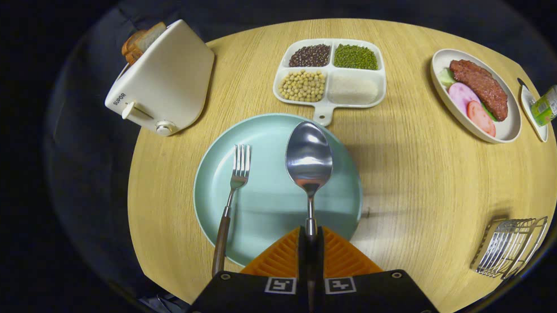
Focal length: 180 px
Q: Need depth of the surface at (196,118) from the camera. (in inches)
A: 12.3 inches
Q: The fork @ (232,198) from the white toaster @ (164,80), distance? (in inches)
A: 8.6 inches
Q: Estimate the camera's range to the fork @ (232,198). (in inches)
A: 8.9 inches
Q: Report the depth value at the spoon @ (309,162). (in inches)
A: 6.2 inches
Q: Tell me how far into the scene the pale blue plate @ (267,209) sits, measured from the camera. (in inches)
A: 8.9 inches
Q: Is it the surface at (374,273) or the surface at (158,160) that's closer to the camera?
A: The surface at (374,273)
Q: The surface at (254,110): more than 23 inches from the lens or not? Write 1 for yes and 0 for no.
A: 0
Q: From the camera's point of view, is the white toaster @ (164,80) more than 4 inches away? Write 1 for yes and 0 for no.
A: 1
